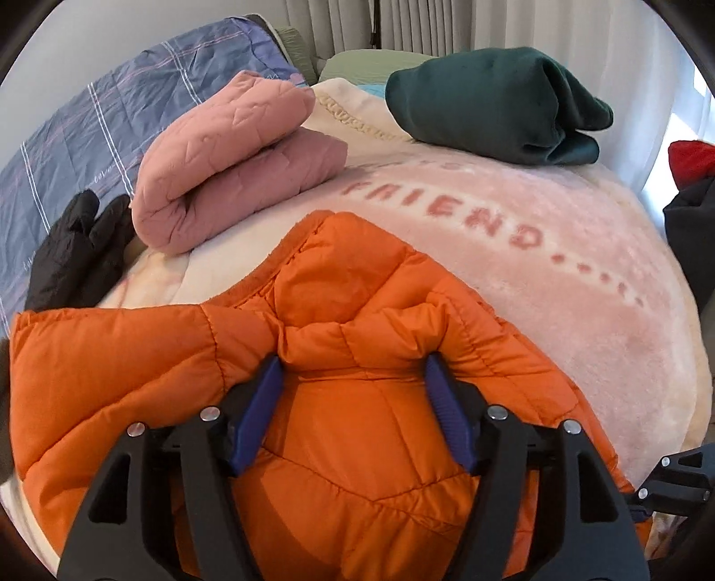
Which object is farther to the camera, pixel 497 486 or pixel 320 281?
pixel 320 281

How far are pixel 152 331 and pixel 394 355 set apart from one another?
97 millimetres

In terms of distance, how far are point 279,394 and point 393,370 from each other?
5.0 centimetres

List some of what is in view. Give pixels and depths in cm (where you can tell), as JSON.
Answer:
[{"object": "orange puffer jacket", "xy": [134, 380], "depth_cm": 7.3}, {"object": "blue plaid quilt", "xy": [112, 116]}, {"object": "folded pink quilted garment", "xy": [233, 157], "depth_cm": 20.7}]

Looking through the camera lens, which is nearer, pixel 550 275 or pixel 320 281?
pixel 320 281

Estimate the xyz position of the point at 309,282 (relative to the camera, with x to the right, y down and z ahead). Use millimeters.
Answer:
(-20, -5, 122)

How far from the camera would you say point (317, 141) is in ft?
0.857

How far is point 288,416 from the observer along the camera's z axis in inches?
4.07

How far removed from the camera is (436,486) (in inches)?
3.05

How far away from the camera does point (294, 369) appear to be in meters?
0.117

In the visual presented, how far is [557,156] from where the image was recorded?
0.233m

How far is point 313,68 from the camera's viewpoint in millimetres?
899

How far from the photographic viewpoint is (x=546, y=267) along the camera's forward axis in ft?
0.523

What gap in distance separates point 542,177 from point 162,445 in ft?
1.160

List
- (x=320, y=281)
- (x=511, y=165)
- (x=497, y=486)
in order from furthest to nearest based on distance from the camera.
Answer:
(x=511, y=165) > (x=320, y=281) > (x=497, y=486)

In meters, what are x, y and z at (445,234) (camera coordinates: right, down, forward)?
(0.065, -0.042, 0.188)

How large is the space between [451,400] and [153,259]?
0.950ft

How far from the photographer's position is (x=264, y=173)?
0.238m
